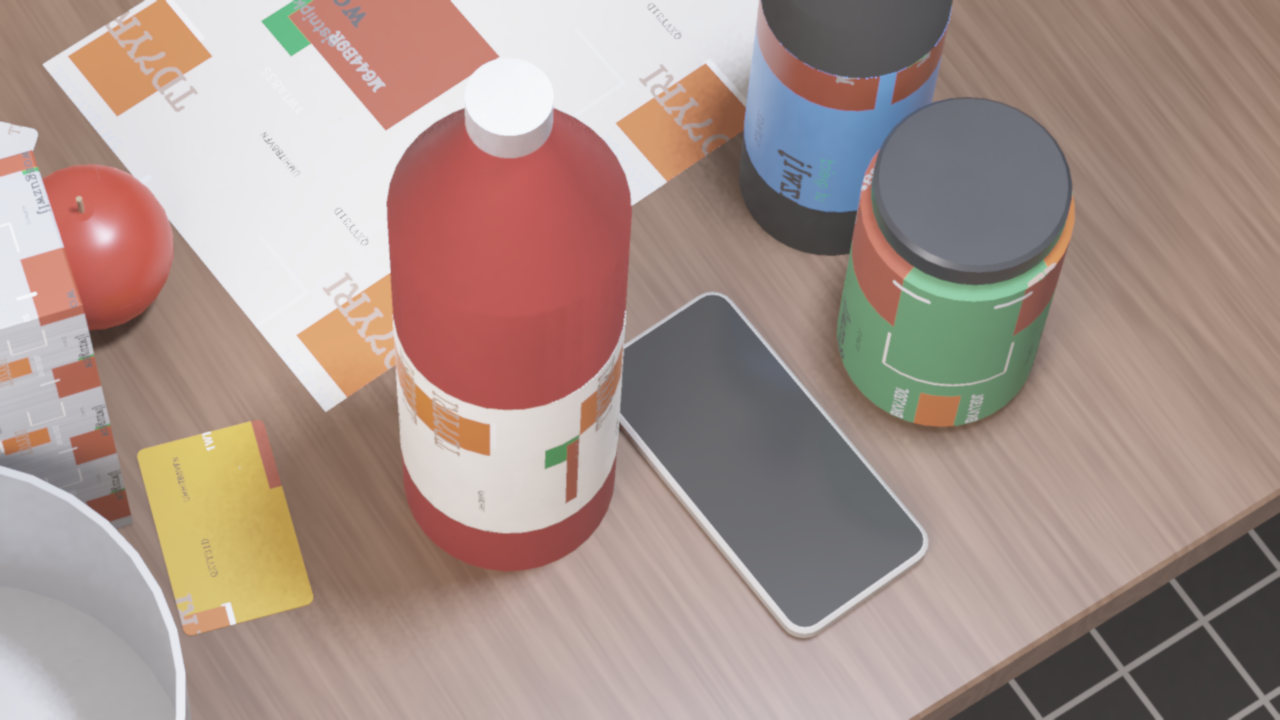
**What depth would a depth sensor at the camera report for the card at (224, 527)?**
roughly 150 cm

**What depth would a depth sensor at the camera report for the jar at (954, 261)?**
roughly 140 cm

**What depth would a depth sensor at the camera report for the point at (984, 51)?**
roughly 161 cm

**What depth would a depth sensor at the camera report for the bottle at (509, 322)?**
roughly 129 cm

